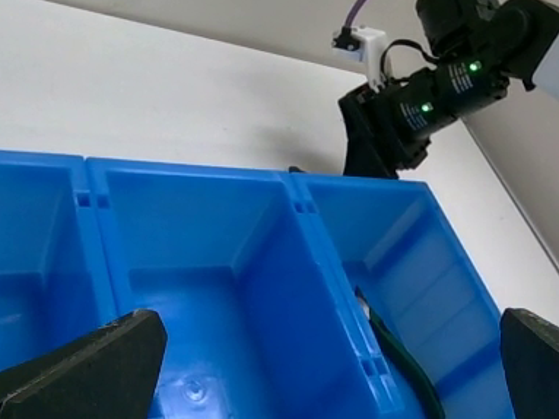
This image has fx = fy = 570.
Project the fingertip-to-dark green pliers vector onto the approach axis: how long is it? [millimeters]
183 mm
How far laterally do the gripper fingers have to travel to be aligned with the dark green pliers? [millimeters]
right: 49 mm
